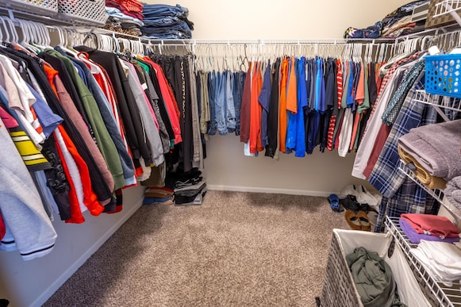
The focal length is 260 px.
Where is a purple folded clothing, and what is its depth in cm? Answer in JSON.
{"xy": [421, 236], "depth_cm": 109.5}
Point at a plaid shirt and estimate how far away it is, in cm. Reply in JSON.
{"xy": [390, 158], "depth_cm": 132.5}
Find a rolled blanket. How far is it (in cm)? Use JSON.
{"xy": [422, 172], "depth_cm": 102.2}
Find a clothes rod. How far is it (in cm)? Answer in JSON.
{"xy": [259, 42], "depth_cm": 244.3}
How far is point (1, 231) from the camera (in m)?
0.99
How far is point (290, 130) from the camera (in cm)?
220.9
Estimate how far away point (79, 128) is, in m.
1.24
